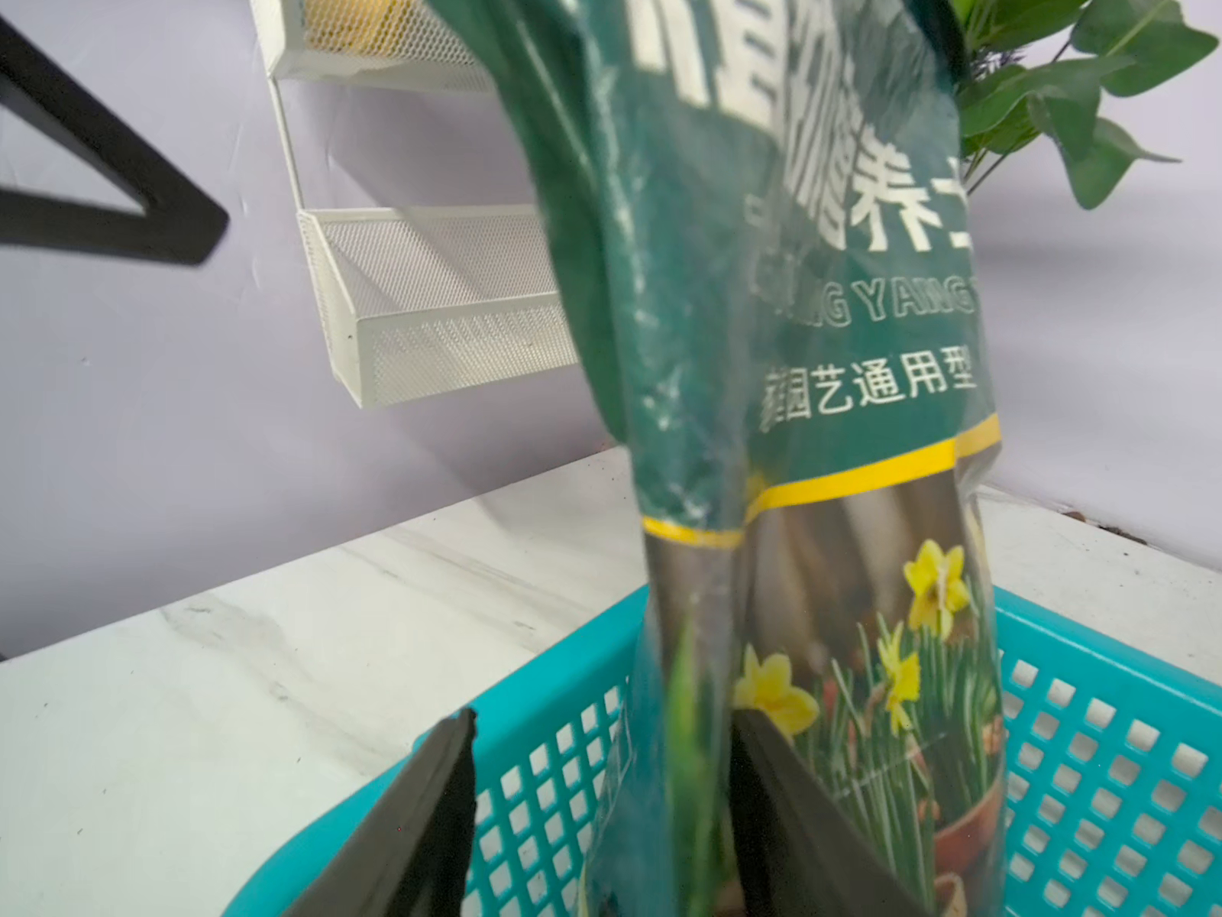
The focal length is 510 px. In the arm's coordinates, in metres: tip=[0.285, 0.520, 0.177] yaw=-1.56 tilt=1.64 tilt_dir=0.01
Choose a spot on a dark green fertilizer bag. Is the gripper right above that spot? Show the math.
Dark green fertilizer bag: at (740, 135)
Where the gripper would land: (600, 741)
Error right in the picture: about 0.019 m
Error up in the picture: about 0.009 m
Picture right, in the arm's axes = (cos(yaw), sin(yaw)) = (cos(-1.56), sin(-1.56)) = (0.011, -1.000)
Picture up, in the arm's axes = (-sin(yaw), cos(yaw)) = (1.000, 0.011)
Move = error right * picture right + error up * picture up = 0.019 * (0.011, -1.000) + 0.009 * (1.000, 0.011) = (0.009, -0.019) m
Goal = tip + move = (0.285, 0.520) + (0.009, -0.019) = (0.294, 0.501) m
Length of the move = sqrt(0.009^2 + (-0.019)^2) = 0.021 m
Lined up (within 0.02 m)? 0.021 >= 0.02, so no
